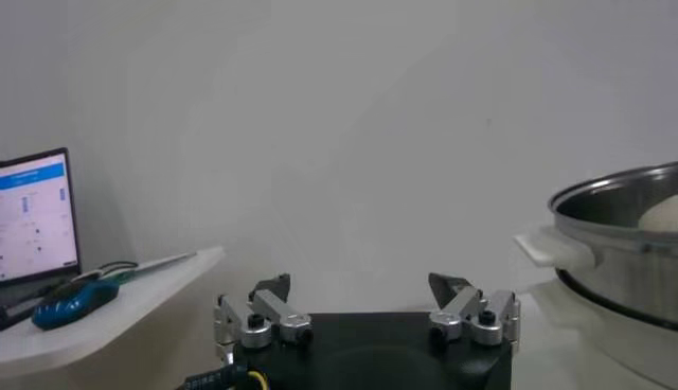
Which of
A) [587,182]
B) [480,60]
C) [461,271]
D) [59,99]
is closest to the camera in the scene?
[587,182]

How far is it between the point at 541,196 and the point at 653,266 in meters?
0.395

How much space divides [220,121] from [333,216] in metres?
0.283

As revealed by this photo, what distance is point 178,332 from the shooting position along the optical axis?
2.454ft

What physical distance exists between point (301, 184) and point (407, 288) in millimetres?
285

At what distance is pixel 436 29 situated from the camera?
0.597 m

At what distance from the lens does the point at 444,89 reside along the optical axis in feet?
2.001

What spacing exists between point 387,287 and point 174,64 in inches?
23.43

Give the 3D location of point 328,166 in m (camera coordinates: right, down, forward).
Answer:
(-0.025, -0.059, 0.654)

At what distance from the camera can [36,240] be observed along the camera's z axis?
62.6 centimetres

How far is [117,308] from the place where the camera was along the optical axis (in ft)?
1.268

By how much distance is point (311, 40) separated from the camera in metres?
0.627

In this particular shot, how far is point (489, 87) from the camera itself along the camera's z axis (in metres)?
0.600

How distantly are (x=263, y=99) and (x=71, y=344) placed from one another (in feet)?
1.564

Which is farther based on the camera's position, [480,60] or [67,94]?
[67,94]

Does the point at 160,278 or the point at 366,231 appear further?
the point at 366,231

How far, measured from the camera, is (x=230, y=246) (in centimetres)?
70.2

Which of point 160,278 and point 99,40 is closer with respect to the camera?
point 160,278

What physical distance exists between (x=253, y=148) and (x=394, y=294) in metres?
0.390

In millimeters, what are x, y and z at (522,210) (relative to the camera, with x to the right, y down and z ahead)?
(324, 22, 622)

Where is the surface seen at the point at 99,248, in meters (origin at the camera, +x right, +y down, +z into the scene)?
(-0.520, 0.107, 0.736)

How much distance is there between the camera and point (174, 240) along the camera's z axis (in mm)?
714

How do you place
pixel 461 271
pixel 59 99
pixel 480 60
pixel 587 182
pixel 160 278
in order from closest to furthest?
pixel 587 182, pixel 160 278, pixel 480 60, pixel 461 271, pixel 59 99
